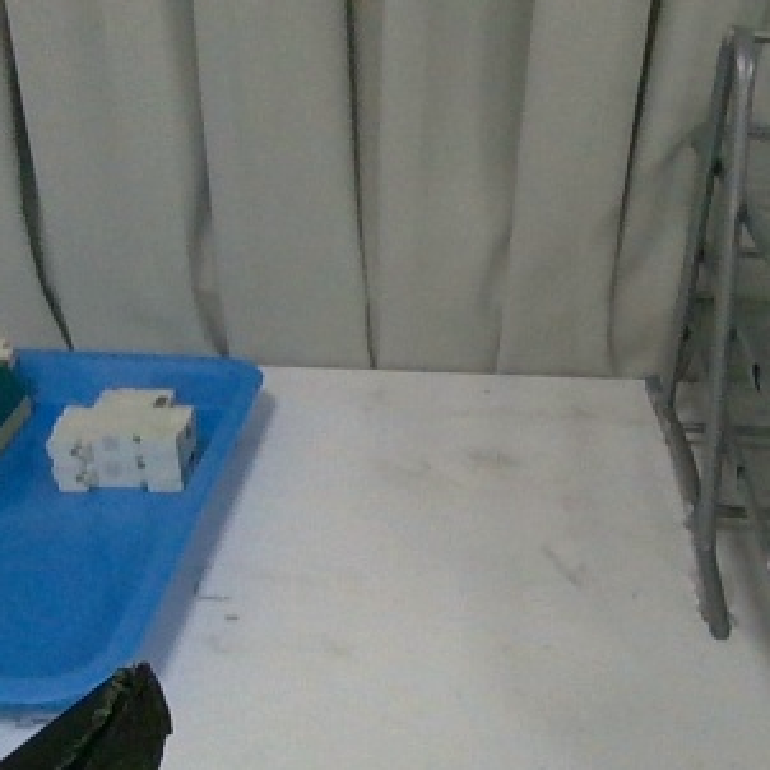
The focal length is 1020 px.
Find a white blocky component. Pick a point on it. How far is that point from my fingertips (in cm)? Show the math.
Where the fingertips would meet: at (557, 678), depth ~ 10.2 cm
White blocky component: at (131, 437), depth ~ 59.1 cm
Ahead = object depth - fingertip depth = 59.1 - 10.2 = 48.9 cm
Right of the fingertips ~ -20.5 cm
Down from the fingertips ~ -3.7 cm
Total distance = sqrt(ahead**2 + right**2 + down**2) = sqrt(48.9**2 + (-20.5)**2 + (-3.7)**2) = 53.2 cm
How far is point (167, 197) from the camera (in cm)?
66.9
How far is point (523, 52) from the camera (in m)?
0.61
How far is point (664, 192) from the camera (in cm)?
65.6
